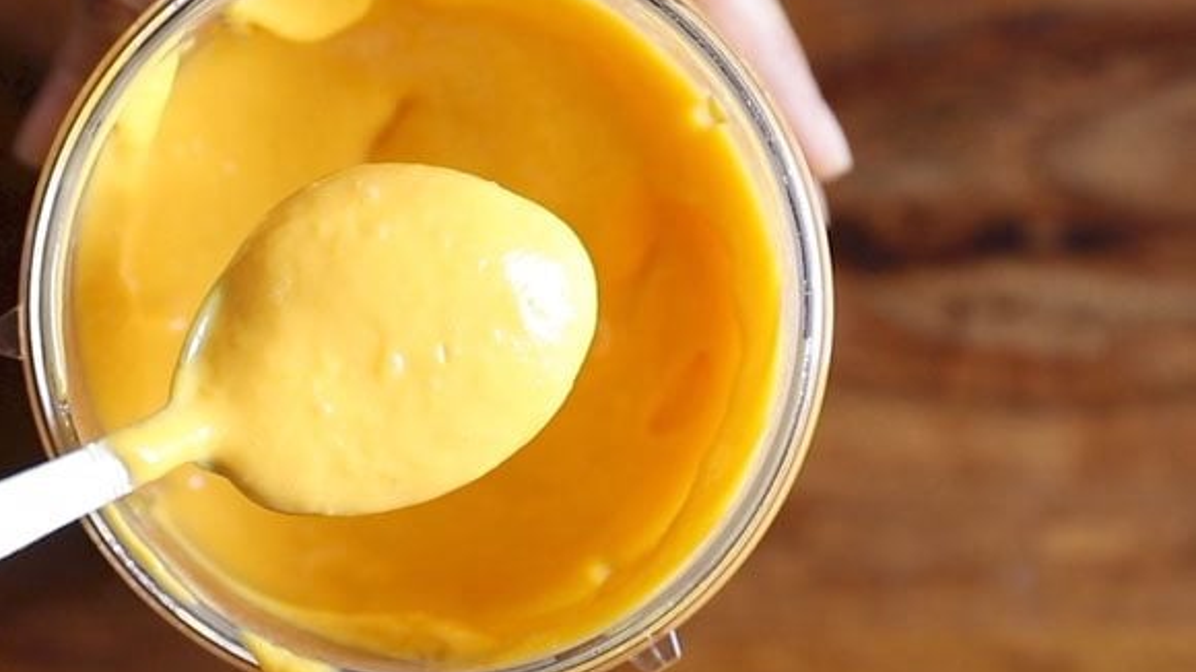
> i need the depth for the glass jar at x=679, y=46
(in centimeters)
32.2 cm
